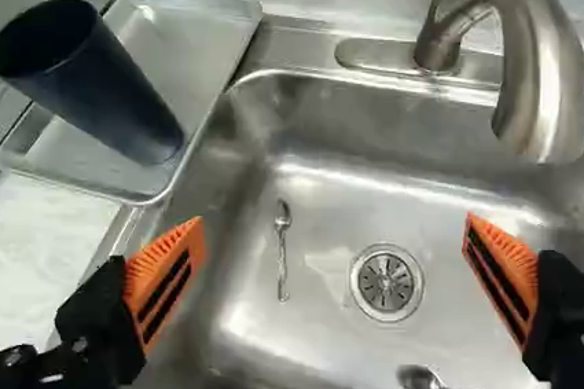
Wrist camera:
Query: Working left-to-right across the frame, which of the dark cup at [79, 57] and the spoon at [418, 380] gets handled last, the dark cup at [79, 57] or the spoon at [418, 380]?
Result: the spoon
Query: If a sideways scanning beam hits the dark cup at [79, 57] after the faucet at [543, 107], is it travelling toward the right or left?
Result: left
